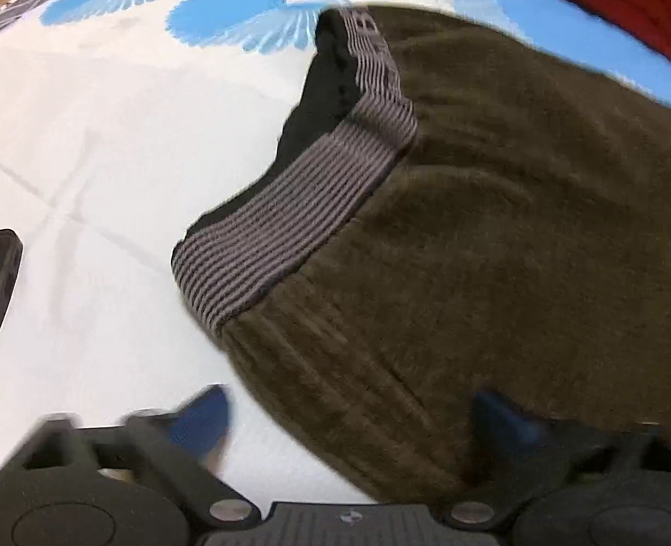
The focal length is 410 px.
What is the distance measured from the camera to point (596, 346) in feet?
0.567

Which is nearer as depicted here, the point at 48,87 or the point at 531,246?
the point at 531,246

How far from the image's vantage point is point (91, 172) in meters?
0.233

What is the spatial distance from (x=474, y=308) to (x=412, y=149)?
11.1cm

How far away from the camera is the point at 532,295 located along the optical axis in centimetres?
17.9

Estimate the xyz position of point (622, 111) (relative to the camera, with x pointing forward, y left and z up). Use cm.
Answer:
(30.7, -27.7, 16.2)

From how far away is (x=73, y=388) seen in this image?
0.527 feet

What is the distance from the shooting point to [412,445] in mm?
132

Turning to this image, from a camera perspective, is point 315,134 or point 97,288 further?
point 315,134

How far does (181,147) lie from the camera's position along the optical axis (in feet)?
0.810

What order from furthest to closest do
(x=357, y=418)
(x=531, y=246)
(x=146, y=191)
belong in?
(x=146, y=191), (x=531, y=246), (x=357, y=418)

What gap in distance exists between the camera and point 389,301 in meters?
0.165

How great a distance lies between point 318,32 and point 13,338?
338 millimetres

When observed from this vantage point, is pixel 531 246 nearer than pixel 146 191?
Yes

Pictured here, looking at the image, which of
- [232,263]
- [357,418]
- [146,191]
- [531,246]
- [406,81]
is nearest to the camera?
[357,418]

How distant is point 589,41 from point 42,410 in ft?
2.378

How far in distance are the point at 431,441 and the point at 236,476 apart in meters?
0.077

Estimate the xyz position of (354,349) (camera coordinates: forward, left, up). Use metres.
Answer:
(0.147, -0.007, -0.027)

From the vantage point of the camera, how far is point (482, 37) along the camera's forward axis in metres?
0.313

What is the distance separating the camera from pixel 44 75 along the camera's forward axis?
0.308m

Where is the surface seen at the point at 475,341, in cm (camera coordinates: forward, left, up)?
(15.8, -5.7, -2.7)

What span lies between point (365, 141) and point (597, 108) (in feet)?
0.754

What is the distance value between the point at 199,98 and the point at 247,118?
49 mm
